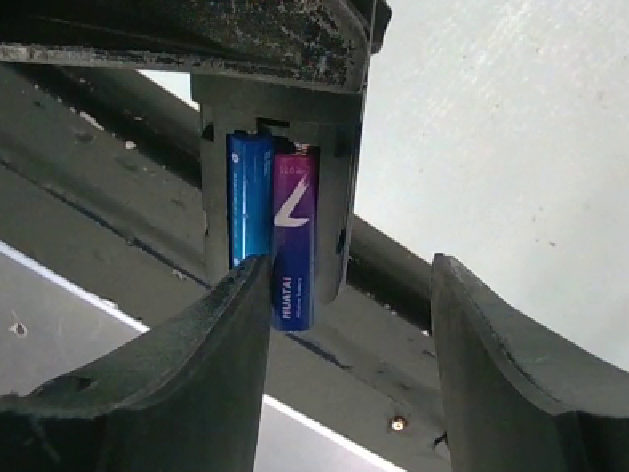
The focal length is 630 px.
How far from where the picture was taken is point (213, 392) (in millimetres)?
91

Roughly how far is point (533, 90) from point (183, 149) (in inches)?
7.69

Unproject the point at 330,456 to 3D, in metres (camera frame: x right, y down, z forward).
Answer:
(0.013, 0.165, 0.481)

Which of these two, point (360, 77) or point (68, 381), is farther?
point (360, 77)

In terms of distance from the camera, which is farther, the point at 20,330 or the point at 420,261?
the point at 20,330

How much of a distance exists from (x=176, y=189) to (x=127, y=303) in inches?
3.99

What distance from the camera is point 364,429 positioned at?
0.46 meters

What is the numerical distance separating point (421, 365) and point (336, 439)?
10.1cm

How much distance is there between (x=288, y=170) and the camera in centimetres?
14.5

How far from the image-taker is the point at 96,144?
36.3 centimetres

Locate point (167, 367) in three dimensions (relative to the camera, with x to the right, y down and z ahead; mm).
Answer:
(-19, 17, 83)

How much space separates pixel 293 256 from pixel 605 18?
0.21m

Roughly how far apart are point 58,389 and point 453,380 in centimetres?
6.9

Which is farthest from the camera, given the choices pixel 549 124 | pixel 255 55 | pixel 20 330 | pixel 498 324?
pixel 20 330

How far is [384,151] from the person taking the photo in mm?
333

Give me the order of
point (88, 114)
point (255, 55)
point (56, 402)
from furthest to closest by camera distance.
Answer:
1. point (88, 114)
2. point (255, 55)
3. point (56, 402)

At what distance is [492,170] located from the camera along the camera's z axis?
1.074ft

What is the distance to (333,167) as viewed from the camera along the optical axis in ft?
0.47

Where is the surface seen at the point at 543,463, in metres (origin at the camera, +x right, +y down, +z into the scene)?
(0.022, 0.022, 0.061)

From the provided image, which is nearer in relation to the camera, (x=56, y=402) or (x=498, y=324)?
(x=56, y=402)

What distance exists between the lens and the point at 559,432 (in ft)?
0.18

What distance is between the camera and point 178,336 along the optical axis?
0.312ft
